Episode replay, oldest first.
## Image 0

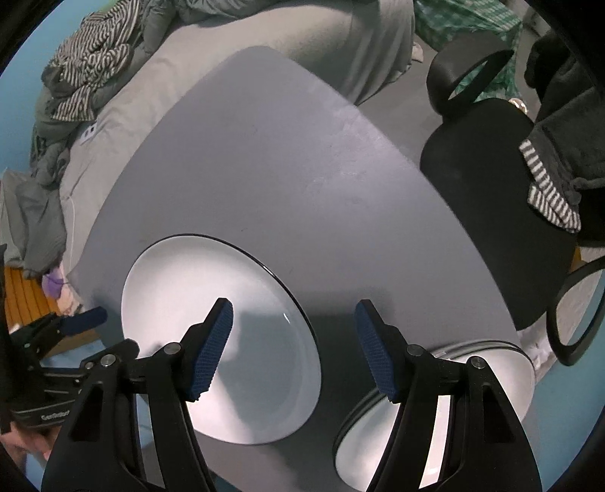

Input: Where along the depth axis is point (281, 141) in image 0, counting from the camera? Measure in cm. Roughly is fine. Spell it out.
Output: Fourteen centimetres.
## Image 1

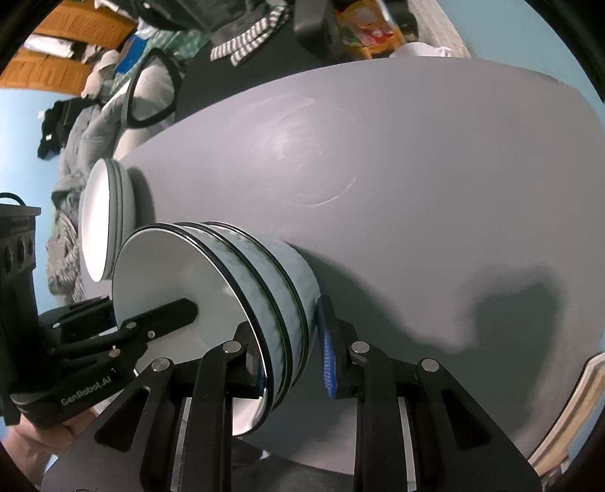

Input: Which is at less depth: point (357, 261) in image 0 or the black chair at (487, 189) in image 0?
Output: Point (357, 261) in image 0.
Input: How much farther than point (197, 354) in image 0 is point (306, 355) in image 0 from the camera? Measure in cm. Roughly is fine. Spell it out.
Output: Six centimetres.
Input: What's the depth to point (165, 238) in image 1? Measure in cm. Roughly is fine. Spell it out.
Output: Twelve centimetres.
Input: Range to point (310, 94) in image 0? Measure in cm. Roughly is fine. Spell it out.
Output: Thirteen centimetres.
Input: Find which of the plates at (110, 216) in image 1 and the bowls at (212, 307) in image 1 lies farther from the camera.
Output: The plates.
